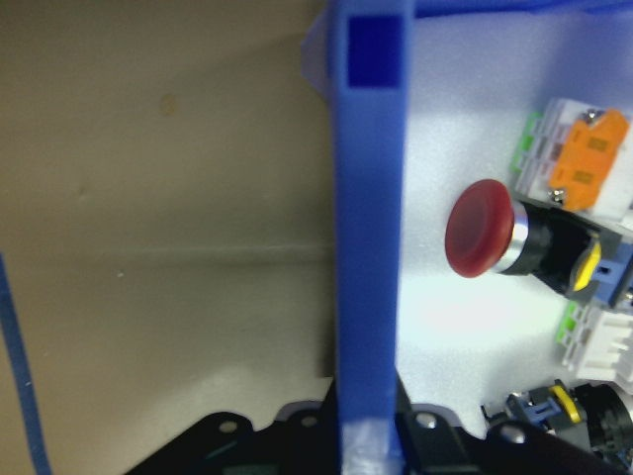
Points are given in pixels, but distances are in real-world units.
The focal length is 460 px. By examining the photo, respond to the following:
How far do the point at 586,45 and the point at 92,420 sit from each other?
30.3 centimetres

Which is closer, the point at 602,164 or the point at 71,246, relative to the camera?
the point at 602,164

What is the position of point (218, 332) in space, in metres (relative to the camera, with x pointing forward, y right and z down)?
(0.242, -0.054, 0.050)

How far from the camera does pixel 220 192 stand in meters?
0.219

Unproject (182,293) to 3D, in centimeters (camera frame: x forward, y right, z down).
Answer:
(23.3, -7.0, 2.8)

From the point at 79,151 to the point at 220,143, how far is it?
0.205 feet

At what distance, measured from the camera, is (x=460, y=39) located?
183 mm

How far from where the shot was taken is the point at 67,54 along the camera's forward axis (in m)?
0.194

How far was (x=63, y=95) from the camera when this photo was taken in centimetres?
19.9

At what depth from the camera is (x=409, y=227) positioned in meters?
0.209

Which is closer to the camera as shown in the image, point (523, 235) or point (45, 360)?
point (523, 235)

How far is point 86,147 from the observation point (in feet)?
0.676

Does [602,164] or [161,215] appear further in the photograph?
[161,215]

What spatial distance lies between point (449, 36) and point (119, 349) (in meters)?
0.217

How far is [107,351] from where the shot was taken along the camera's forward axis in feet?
0.785

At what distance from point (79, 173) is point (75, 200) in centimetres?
1.3

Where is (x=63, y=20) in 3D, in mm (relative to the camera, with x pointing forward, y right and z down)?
(190, -107, -91)

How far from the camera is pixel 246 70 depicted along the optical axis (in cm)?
20.5

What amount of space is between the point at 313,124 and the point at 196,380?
0.151 metres

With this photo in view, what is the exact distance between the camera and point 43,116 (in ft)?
0.657

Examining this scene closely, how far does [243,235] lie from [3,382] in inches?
5.97
